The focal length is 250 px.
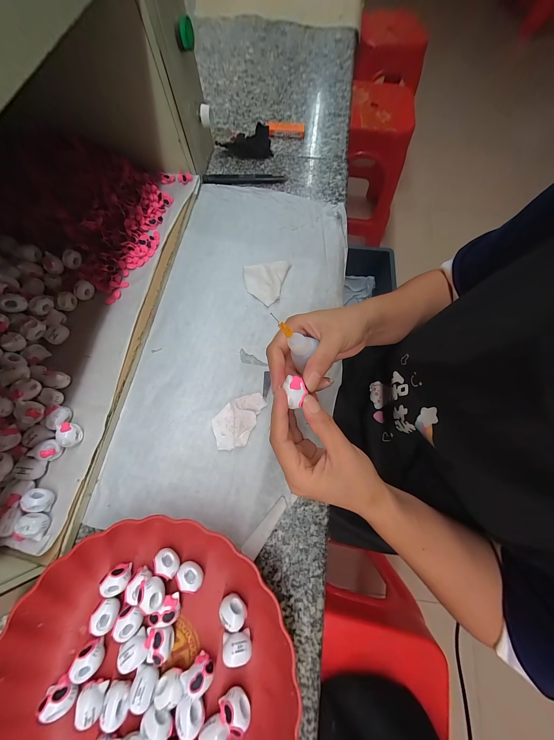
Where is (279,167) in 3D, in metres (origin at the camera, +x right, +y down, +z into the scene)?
(0.005, -0.371, 0.458)

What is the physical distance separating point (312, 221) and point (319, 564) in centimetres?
46.1

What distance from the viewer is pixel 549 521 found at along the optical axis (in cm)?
16.2

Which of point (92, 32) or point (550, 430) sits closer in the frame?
point (550, 430)

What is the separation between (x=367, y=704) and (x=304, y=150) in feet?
3.13

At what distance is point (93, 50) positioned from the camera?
0.32 metres

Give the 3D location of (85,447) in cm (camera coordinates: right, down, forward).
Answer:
(-21.0, 8.5, 27.4)

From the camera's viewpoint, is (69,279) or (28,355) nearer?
(28,355)

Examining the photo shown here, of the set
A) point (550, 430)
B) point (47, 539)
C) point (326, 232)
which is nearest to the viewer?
point (550, 430)

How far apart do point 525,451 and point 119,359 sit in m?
0.40

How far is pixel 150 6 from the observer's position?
0.26 metres

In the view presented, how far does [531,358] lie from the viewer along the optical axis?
0.562 feet

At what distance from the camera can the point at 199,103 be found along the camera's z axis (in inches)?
15.35

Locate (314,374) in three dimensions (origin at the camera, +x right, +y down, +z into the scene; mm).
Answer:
(30, 4, 201)

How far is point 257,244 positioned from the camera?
1.266 feet

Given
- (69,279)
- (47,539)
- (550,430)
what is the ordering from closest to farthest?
(550,430)
(47,539)
(69,279)

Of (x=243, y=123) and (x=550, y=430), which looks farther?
(x=243, y=123)

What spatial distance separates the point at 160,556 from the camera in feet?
0.79

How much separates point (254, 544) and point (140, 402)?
206 millimetres

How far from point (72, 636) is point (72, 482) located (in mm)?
137

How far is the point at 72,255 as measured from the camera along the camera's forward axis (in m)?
0.33

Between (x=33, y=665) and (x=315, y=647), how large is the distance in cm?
24.9

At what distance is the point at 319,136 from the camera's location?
496 millimetres
